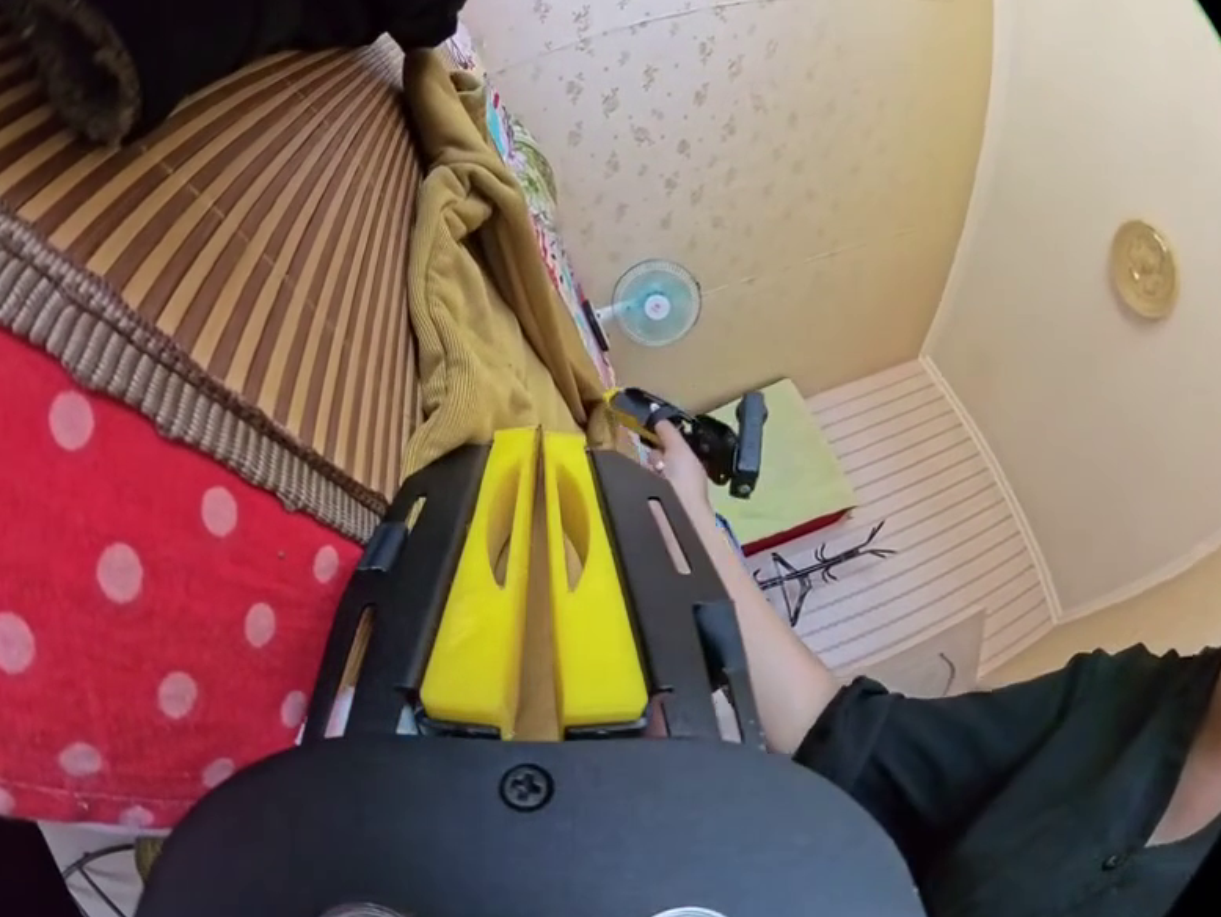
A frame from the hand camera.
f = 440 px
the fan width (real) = 0.39 m.
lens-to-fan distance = 1.87 m.
